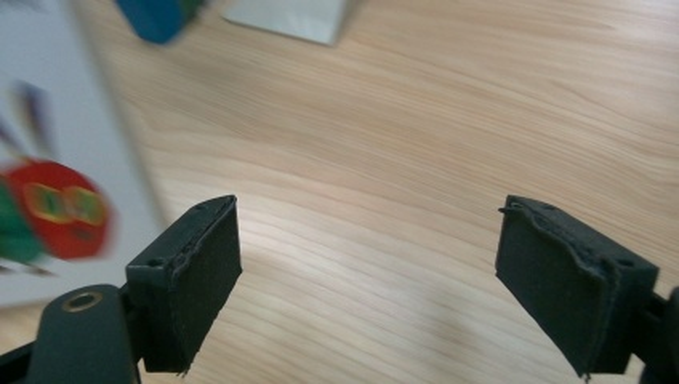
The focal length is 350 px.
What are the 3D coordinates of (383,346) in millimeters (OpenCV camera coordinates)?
(16, 57, 127)

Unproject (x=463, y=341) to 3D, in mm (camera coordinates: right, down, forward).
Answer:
(45, 55, 126)

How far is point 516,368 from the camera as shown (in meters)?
0.12

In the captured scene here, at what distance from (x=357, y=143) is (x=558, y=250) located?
112mm

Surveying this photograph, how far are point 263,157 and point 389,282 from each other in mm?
85

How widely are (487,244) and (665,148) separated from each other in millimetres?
100

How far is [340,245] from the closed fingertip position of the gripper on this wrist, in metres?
0.04

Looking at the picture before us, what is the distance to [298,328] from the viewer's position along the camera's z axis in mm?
132

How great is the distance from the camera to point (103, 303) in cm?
6.0

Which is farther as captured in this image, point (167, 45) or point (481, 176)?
point (167, 45)

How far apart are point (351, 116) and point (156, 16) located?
0.14m

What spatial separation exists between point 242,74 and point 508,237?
0.560ft

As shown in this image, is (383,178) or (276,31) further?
(276,31)

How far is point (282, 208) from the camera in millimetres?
158

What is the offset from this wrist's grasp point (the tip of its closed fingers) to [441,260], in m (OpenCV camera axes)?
(0.033, 0.021, 0.029)

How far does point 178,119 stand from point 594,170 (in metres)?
0.21

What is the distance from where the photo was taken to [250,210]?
0.520ft

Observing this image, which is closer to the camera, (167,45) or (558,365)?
(558,365)

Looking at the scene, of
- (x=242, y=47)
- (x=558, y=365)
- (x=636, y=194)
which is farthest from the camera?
(x=242, y=47)

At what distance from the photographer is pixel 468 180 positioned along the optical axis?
0.16 meters

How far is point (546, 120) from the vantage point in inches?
6.75

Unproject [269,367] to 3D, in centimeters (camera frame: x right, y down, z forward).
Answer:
(-2.5, 6.4, 12.6)

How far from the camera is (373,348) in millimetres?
127

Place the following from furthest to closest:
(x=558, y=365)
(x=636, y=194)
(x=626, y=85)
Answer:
1. (x=626, y=85)
2. (x=636, y=194)
3. (x=558, y=365)

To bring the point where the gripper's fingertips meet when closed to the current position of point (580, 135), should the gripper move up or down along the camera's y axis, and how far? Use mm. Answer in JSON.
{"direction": "up", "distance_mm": 34}

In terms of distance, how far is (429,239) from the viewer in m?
0.15

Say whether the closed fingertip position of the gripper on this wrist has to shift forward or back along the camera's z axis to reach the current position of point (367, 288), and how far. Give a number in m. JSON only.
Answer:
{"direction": "forward", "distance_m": 0.025}
